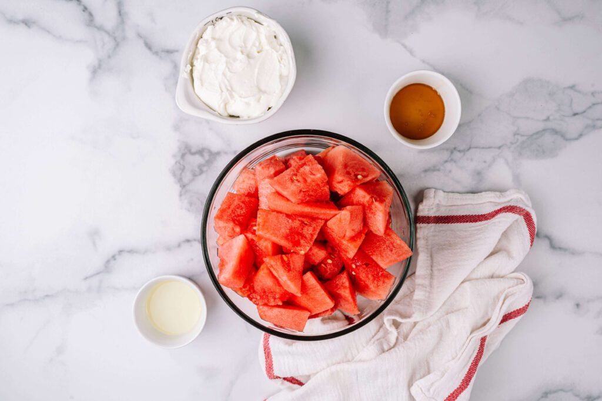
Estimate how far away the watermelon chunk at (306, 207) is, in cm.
70.1
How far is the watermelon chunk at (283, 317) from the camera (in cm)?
72.0
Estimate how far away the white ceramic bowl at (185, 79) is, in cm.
77.7
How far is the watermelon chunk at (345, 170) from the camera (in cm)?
71.4
